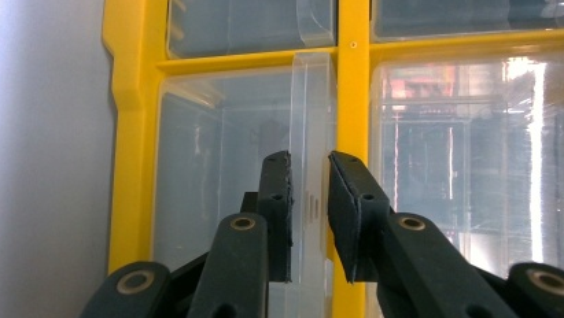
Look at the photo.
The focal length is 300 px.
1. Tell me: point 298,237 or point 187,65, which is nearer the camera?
point 298,237
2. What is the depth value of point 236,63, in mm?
about 126 millimetres
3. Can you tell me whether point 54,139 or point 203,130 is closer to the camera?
point 54,139
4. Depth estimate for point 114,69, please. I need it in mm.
about 132 millimetres
